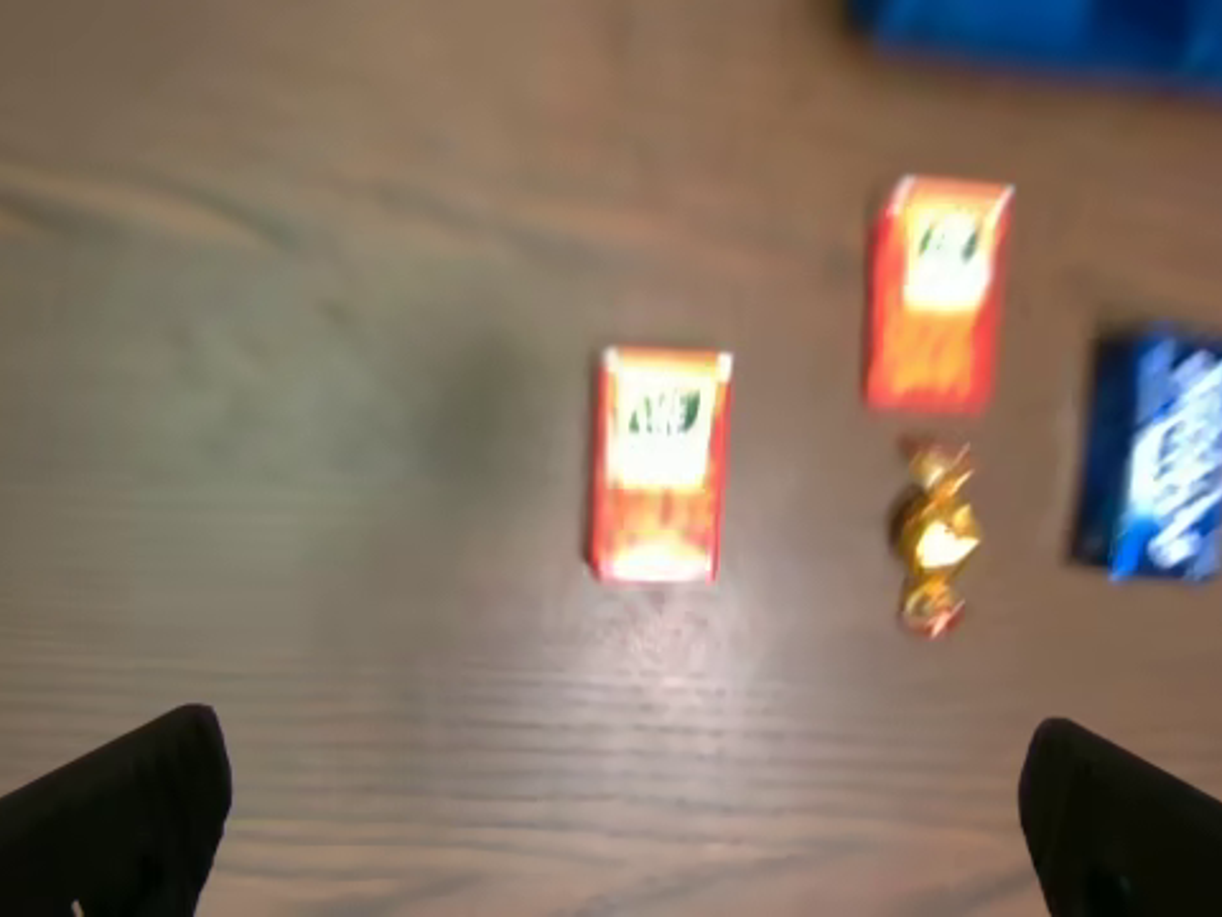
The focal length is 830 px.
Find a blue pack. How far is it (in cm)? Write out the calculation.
Location: (1167, 457)
Endpoints: (1147, 576), (1177, 333)
Apparent span = √((1177 − 1147)² + (576 − 333)²) = 245 px
True span ≈ 7.2 cm
Distance from the camera = focal length × true span / apparent span = 830 × 7.2 / 245 = 24.4 cm
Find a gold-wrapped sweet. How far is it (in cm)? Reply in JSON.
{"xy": [938, 531], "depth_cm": 25.0}
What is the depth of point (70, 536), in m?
0.22
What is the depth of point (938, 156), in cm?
25.0
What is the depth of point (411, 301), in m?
0.23
